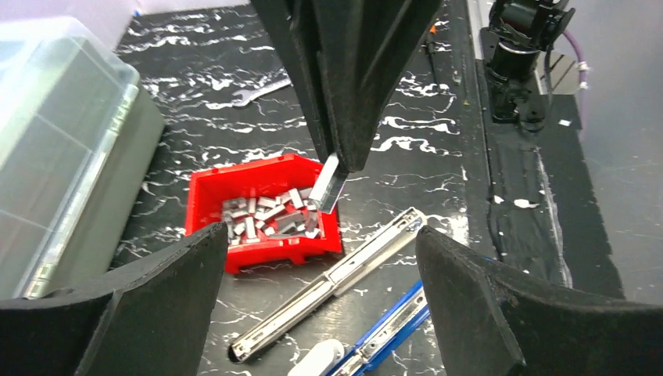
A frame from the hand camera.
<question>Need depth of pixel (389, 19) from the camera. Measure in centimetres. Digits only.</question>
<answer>11.6</answer>
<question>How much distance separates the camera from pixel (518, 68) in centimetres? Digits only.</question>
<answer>49.3</answer>
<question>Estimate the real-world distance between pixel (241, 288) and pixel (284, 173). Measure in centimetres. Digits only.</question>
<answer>16.1</answer>
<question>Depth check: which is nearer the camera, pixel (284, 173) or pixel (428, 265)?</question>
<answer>pixel (428, 265)</answer>
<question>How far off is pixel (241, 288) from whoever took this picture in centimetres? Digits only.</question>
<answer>44.1</answer>
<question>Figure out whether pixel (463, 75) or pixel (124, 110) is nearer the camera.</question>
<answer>pixel (124, 110)</answer>
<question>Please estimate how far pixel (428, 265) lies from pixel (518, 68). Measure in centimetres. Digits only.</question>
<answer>48.5</answer>
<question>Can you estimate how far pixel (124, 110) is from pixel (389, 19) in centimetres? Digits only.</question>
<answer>47.1</answer>
